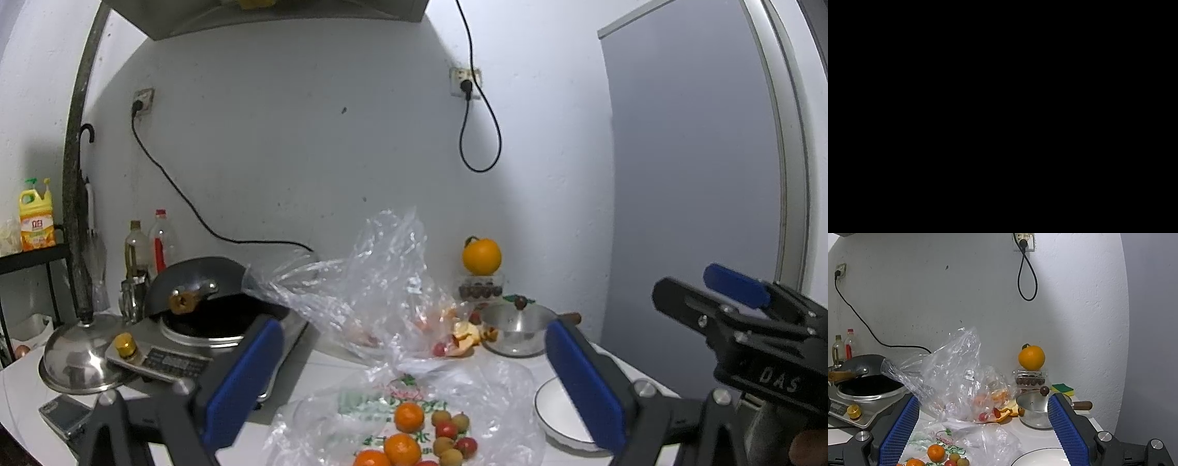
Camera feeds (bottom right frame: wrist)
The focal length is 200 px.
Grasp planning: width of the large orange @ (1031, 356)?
9.6 cm.
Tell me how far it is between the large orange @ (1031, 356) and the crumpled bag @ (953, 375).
28.1 cm.
